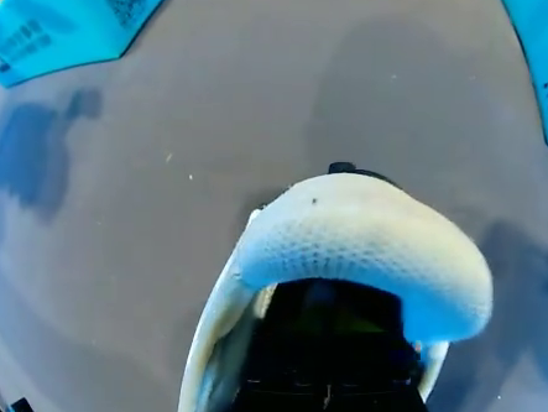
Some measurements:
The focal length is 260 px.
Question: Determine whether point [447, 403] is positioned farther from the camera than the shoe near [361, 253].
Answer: yes

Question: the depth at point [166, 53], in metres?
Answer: 0.177 metres, roughly.

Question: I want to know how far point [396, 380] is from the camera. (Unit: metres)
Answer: Roughly 0.056 metres.

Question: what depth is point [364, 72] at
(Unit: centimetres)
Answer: I'd estimate 16.0 centimetres.

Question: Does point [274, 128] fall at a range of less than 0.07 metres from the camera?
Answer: no

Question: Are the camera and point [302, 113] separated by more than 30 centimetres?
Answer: no

